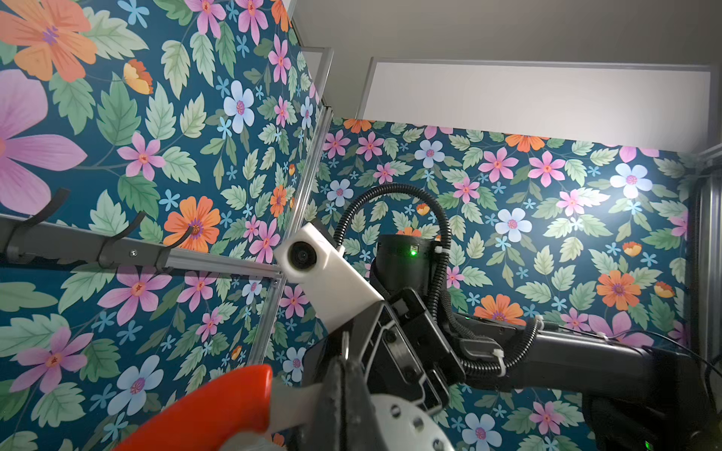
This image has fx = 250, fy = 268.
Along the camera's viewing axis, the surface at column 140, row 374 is 42.8 centimetres out.
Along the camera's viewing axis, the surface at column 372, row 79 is 94.0 centimetres out.
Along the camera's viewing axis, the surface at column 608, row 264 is 62.3 centimetres out.
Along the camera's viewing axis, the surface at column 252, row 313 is 71.4 centimetres out.
